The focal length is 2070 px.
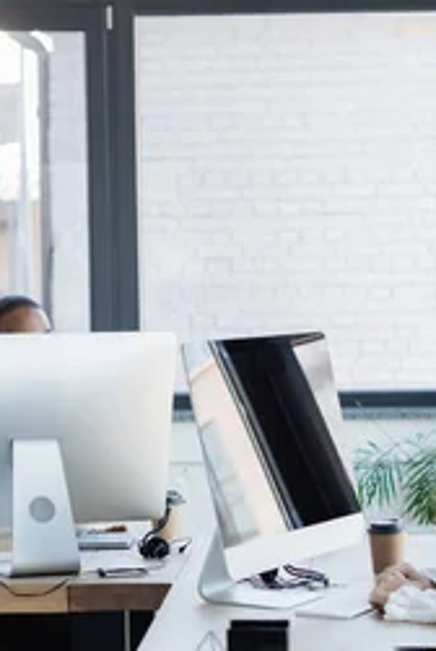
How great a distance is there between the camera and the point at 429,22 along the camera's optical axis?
6.66 m

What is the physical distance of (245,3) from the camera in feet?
21.8

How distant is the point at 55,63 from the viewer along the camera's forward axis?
6.70 m

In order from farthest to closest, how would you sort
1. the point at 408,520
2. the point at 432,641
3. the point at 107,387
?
the point at 408,520 → the point at 107,387 → the point at 432,641

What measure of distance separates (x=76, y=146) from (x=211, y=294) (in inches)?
25.0

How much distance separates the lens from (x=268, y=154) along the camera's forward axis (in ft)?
21.9

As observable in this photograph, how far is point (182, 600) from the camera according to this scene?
3.63 meters

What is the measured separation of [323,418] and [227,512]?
1.26 feet

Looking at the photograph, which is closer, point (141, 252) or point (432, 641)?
point (432, 641)

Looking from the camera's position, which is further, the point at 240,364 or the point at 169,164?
the point at 169,164

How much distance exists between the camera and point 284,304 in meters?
6.67

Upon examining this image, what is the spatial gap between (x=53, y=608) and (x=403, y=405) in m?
2.93

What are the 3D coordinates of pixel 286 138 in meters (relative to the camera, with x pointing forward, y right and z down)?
(6.68, 0.22, -0.59)

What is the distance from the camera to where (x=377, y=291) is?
667 cm

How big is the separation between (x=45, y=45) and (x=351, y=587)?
335 cm

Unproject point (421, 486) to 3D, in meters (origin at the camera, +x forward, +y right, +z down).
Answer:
(6.34, 0.63, 0.49)

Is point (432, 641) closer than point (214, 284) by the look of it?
Yes

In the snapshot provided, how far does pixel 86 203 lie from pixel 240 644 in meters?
3.93

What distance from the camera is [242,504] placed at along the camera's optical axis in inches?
138

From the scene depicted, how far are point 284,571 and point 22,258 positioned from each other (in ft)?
9.99

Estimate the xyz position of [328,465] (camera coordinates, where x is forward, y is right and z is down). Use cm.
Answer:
(377, 20, 25)

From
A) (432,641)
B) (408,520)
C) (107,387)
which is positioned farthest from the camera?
(408,520)

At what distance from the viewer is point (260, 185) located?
22.0 ft
